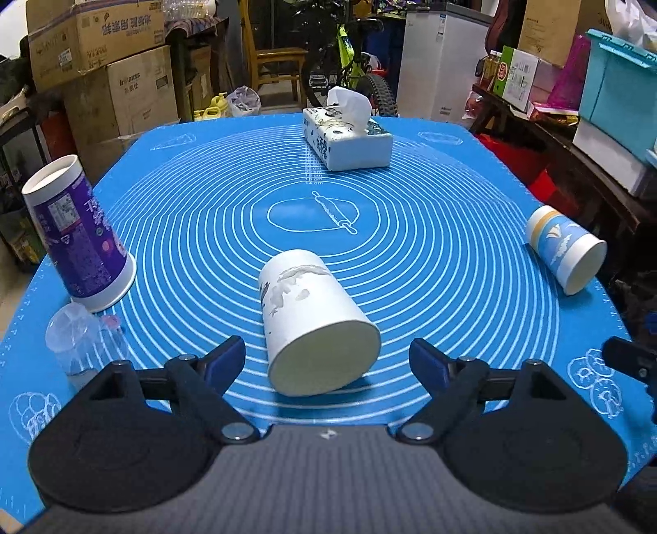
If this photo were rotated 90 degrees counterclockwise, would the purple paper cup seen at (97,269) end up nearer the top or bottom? bottom
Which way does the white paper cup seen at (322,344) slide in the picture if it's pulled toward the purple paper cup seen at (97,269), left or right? left
